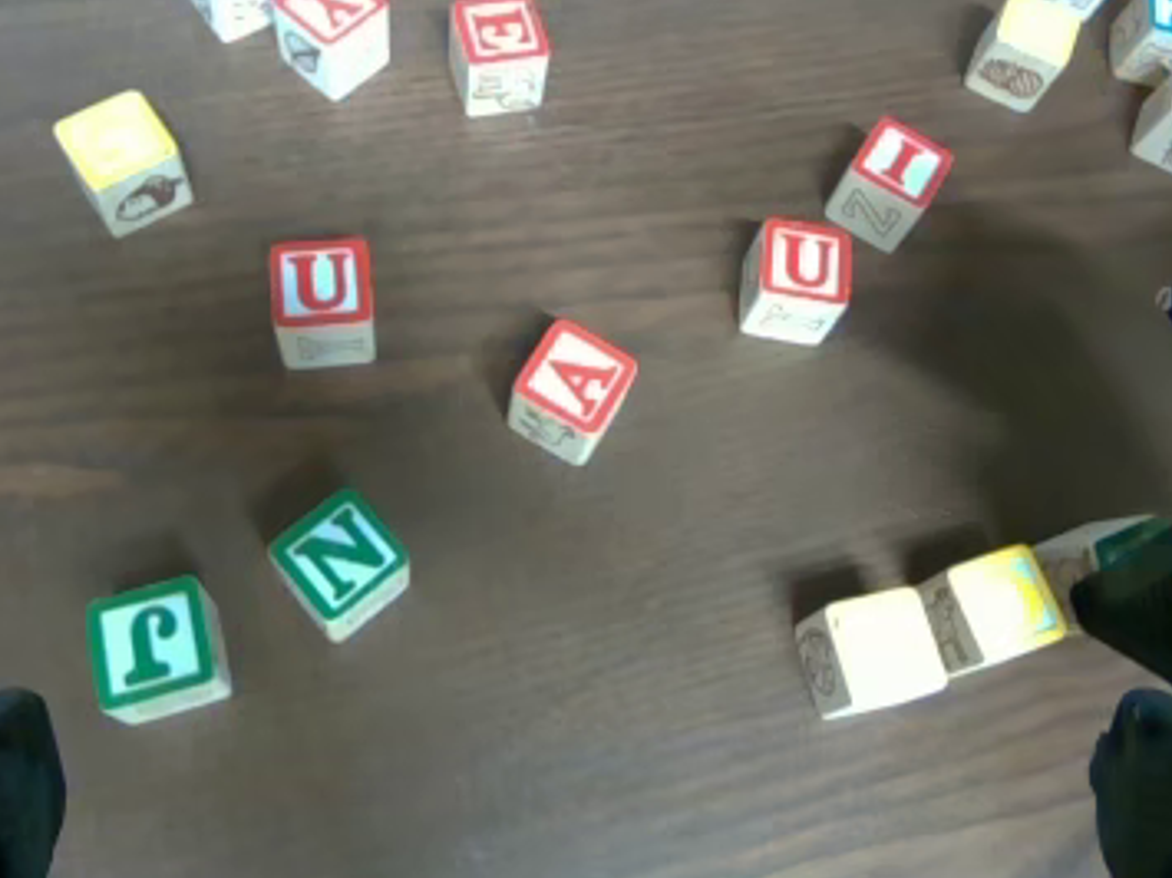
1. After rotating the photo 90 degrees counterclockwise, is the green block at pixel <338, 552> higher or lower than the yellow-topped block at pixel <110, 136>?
higher
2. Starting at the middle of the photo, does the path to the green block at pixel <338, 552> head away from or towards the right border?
away from
